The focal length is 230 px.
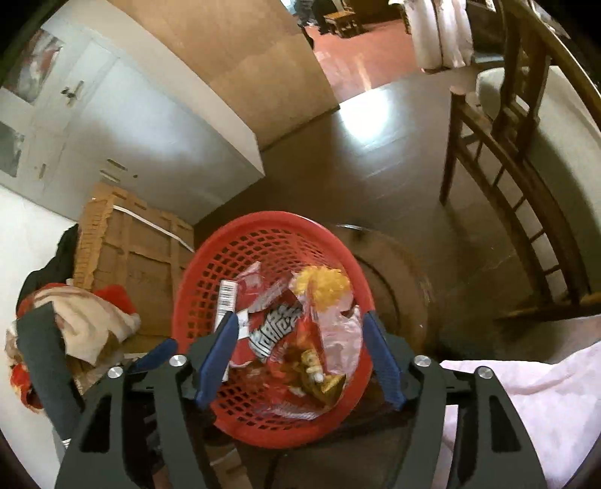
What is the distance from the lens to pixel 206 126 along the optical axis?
0.696 metres

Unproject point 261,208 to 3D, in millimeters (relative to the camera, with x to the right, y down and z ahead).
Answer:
(-174, -205, 978)

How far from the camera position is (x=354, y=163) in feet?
2.886

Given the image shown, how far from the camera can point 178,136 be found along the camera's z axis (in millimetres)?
684

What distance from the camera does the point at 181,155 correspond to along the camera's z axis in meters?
0.758

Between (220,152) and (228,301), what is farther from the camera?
(220,152)

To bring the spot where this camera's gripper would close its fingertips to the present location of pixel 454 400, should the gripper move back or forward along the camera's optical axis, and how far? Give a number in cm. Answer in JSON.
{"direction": "back", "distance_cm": 6.9}

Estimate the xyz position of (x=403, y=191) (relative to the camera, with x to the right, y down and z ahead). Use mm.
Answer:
(362, -231, 751)

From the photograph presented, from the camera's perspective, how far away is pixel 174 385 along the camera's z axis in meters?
0.060

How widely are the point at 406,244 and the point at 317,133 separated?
72.0cm

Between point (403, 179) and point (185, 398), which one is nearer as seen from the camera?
point (185, 398)

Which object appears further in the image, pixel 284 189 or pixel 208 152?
pixel 284 189

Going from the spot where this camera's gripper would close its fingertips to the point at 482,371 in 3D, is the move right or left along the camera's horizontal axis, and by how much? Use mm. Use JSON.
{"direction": "right", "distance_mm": 69}

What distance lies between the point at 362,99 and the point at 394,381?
4.508 feet

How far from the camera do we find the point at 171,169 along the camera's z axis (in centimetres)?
79.0

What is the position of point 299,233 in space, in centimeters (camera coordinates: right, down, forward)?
(-0.2, -1.9, 19.3)

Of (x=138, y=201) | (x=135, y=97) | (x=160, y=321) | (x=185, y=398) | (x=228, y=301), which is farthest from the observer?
(x=138, y=201)

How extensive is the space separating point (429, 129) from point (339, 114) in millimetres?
490

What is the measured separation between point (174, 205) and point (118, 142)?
437 mm

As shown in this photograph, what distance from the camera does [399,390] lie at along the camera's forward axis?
6.4 cm

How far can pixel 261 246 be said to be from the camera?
23.7 cm

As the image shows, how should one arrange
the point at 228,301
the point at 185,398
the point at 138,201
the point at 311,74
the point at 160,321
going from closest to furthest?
the point at 185,398, the point at 228,301, the point at 160,321, the point at 138,201, the point at 311,74

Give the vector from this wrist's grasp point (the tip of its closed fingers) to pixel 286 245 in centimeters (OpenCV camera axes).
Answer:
(-1.6, -4.7, 9.9)

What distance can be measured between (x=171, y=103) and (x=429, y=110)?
1095 millimetres

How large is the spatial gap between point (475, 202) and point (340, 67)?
1.426m

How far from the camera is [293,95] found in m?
1.010

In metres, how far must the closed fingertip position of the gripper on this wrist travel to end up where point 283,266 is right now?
0.132
